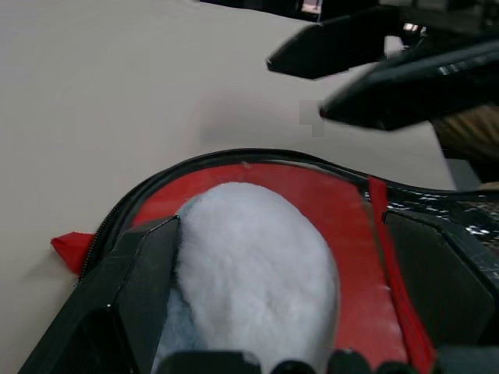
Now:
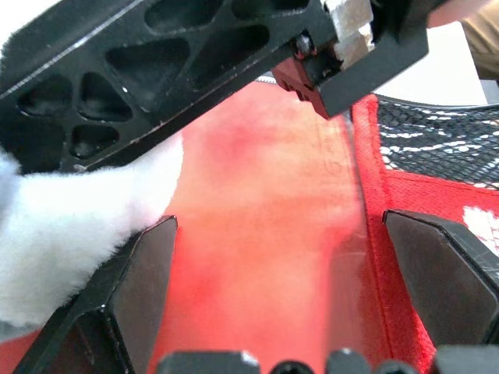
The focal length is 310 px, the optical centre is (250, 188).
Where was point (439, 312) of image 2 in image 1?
on the gripper
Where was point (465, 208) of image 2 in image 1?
hidden
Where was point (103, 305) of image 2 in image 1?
on the gripper
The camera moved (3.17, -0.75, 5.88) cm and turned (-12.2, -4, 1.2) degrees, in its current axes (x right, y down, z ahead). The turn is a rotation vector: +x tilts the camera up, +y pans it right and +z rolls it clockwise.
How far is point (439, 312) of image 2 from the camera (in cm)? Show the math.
Same point in image 1: it moves with the camera, so can't triangulate
Depth by eye: about 7.3 cm
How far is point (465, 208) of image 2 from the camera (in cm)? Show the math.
Same point in image 1: hidden, so can't triangulate
Depth by eye: about 11.6 cm
